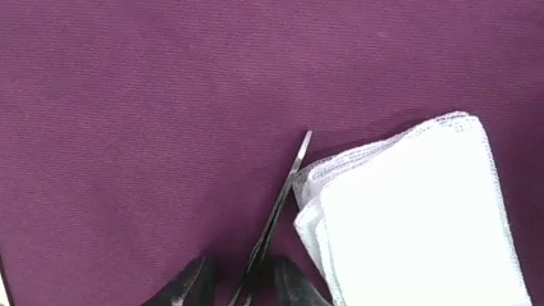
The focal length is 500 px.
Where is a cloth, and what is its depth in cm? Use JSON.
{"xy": [402, 224], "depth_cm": 12.7}
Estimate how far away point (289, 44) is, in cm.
12.7
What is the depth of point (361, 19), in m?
0.12
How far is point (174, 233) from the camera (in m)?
0.15
